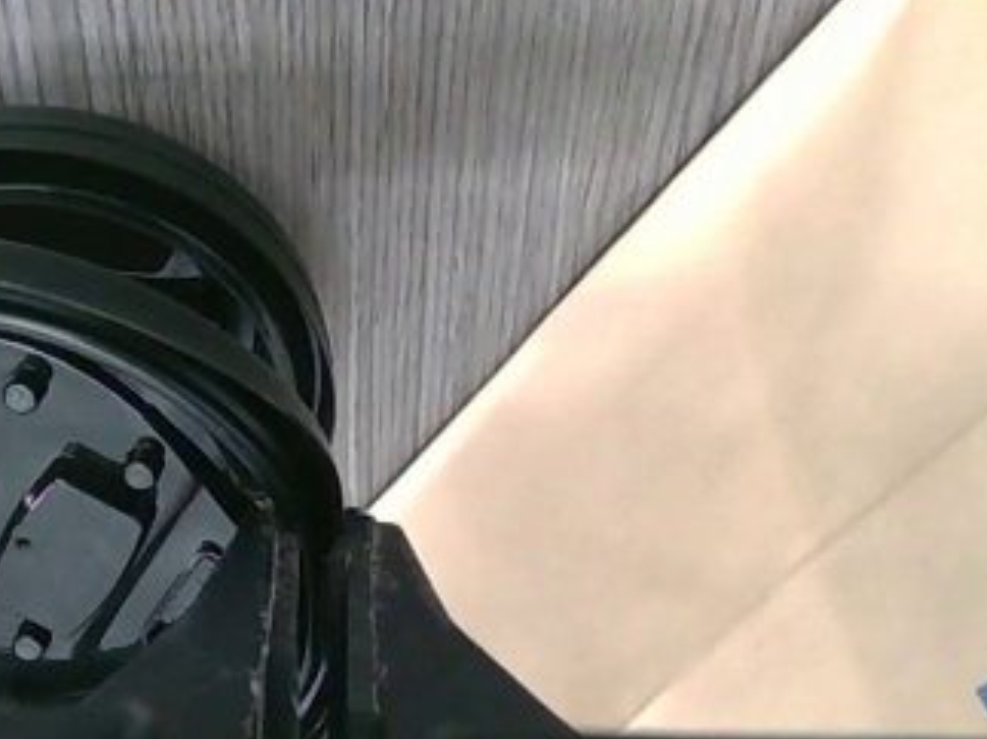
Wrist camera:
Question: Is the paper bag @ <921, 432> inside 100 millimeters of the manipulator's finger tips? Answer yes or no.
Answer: yes

